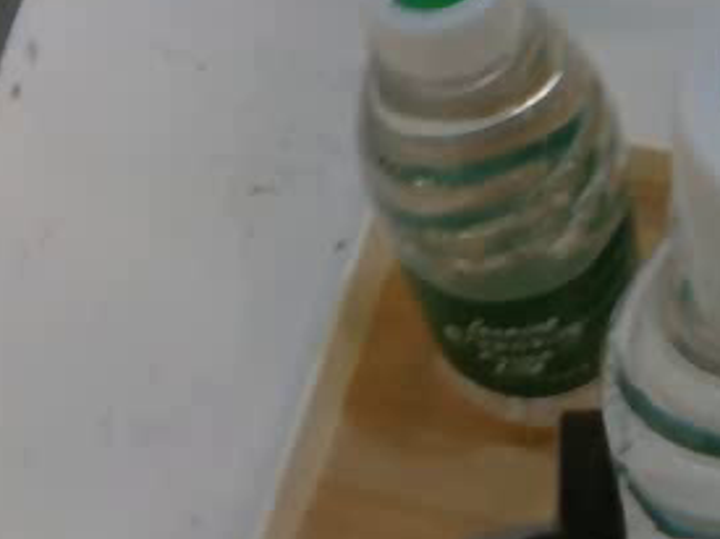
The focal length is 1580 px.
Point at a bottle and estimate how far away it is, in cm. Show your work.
Position in the image: (488, 132)
Opposite edges: (378, 213), (610, 110)
Apparent span = √((610 - 378)² + (213 - 110)²) = 254 px
Real span ≈ 5.6 cm
Distance from the camera = focal length × real span / apparent span = 1580 × 5.6 / 254 = 34.8 cm
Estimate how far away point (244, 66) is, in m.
0.52
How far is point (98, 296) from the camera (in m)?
0.49
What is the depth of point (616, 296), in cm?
39.0
